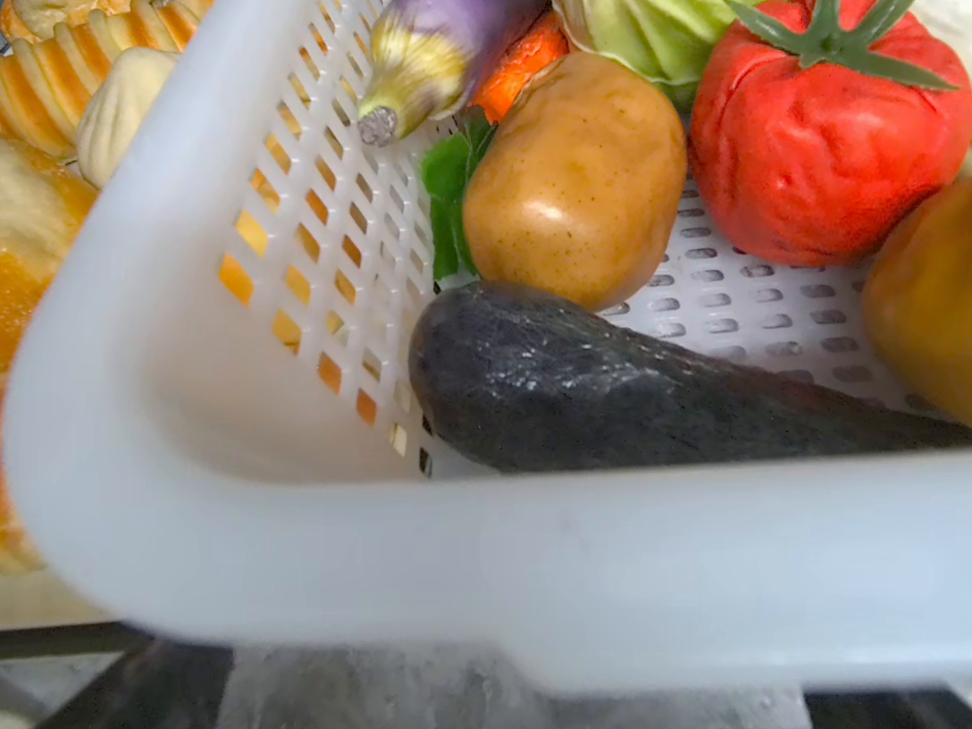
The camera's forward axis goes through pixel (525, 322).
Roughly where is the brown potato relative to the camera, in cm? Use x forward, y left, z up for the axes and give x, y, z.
(15.7, -1.5, 2.4)
